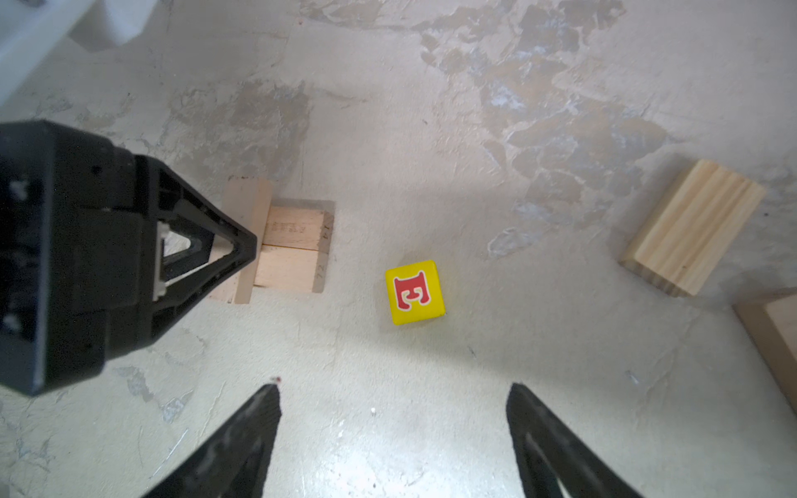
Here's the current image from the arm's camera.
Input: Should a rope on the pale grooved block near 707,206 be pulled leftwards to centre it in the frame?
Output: Yes.
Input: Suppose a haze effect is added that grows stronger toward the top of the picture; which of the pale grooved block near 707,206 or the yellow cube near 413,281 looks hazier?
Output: The pale grooved block.
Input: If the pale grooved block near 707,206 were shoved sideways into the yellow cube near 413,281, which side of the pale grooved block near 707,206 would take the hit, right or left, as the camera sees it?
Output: Left.
